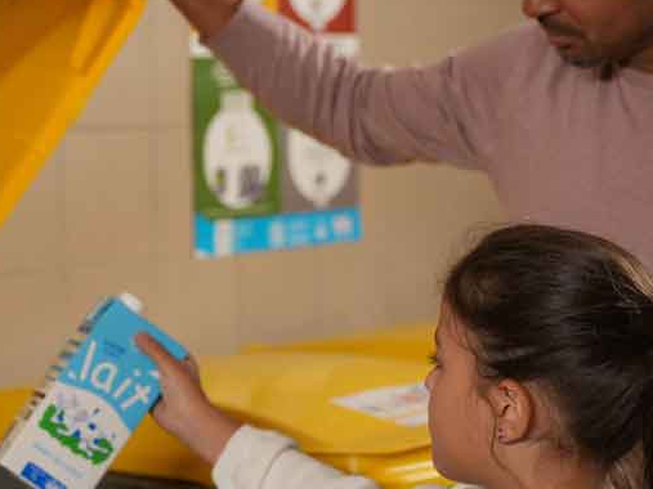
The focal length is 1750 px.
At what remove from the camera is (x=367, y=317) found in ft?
11.2

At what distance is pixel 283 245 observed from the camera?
3211 millimetres

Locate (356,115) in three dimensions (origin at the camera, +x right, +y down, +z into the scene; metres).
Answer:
(0.04, -0.17, 2.26)

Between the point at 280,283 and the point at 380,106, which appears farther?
the point at 280,283

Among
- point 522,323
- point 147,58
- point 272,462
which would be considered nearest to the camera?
point 522,323

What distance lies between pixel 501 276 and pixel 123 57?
1.39 metres

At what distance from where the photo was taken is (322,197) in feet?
10.9

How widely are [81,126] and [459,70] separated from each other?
861 millimetres

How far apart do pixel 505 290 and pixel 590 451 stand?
0.17 meters

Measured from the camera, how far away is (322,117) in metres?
2.27

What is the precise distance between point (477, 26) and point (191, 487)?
1.71m

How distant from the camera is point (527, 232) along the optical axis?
5.47ft

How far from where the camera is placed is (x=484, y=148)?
84.7 inches

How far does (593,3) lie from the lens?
185 cm

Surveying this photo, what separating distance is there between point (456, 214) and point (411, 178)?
0.18 m

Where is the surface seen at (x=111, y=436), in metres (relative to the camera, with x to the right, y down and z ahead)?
(-0.24, 0.21, 1.93)

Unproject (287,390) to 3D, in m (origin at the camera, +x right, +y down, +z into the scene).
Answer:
(-0.05, 0.20, 2.38)

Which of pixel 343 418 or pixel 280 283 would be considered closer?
pixel 343 418

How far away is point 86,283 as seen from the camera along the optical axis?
2838mm

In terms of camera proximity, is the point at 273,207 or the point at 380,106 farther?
the point at 273,207

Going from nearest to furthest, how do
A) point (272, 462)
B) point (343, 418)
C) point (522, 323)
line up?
point (522, 323), point (272, 462), point (343, 418)

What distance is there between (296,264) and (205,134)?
1.12 ft

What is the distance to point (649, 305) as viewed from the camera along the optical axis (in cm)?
163
